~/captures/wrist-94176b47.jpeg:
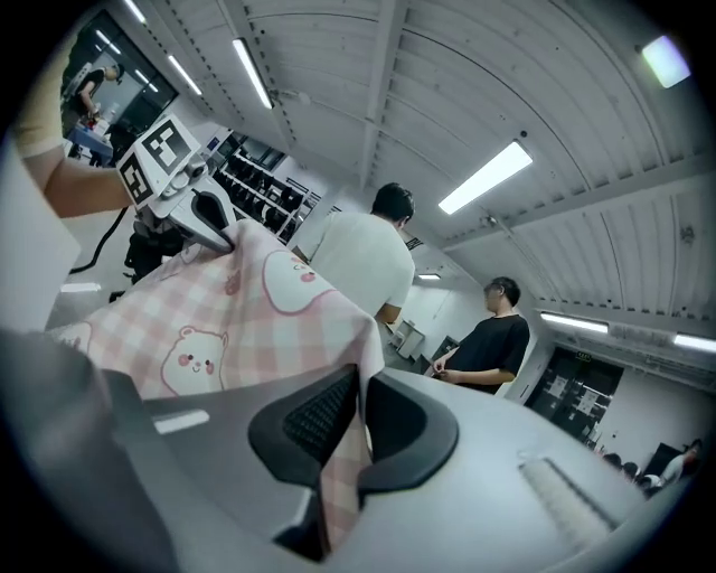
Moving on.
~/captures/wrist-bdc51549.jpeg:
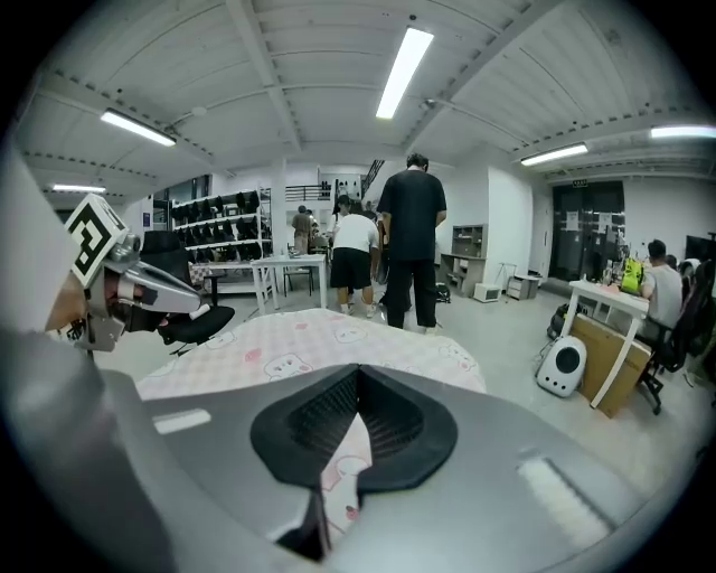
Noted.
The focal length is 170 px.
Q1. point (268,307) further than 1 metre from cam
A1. yes

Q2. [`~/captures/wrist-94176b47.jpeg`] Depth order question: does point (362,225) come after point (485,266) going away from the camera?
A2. no

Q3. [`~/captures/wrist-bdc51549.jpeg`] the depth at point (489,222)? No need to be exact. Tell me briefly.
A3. Looks like 2.4 metres.

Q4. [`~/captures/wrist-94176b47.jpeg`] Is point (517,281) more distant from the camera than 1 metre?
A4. yes

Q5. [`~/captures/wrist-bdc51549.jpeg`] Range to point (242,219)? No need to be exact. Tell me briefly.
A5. The camera is 2.3 metres from point (242,219).

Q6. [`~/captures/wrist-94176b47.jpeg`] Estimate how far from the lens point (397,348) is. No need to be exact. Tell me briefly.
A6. Maybe 4.0 metres.

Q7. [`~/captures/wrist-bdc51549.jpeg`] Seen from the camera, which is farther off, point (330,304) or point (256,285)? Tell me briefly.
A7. Farther: point (330,304)

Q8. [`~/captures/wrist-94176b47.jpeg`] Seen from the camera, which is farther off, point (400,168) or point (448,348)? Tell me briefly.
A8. Point (448,348) is further.

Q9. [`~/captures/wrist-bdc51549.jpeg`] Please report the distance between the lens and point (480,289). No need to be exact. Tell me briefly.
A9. Its depth is about 2.5 metres.

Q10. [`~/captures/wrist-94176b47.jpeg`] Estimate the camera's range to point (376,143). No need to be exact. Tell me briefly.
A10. I'd say 1.9 metres.

